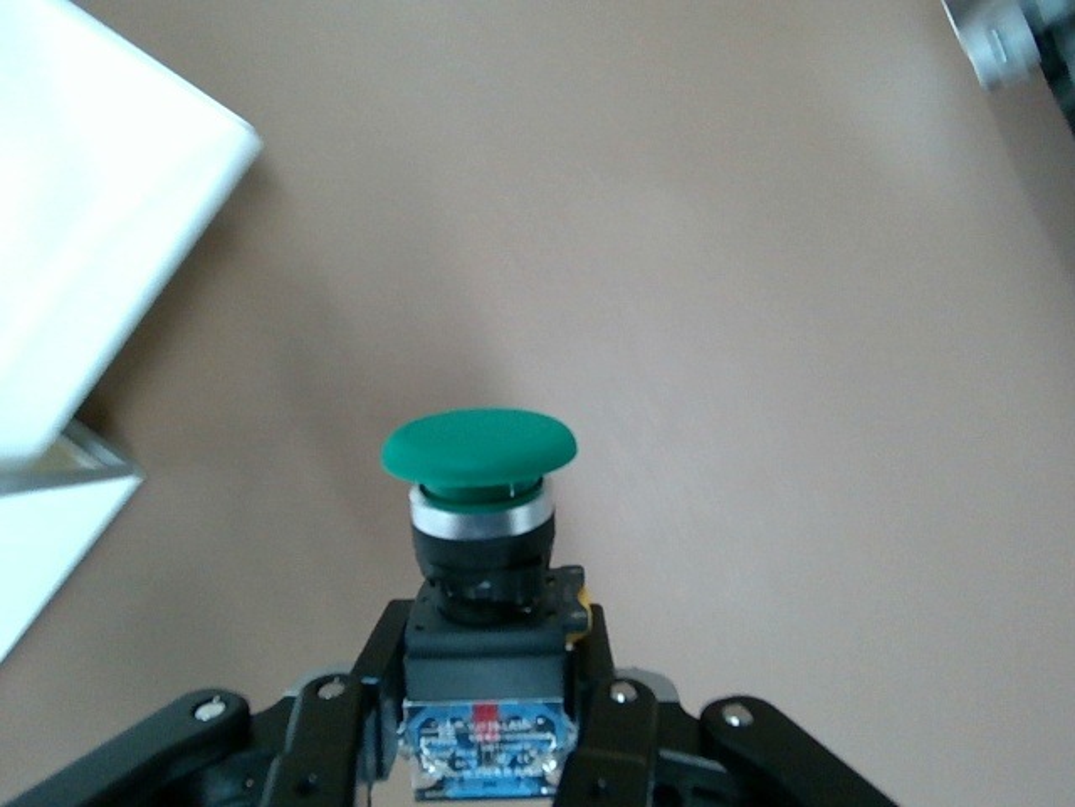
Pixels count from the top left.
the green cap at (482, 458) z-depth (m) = 0.13
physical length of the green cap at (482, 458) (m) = 0.04
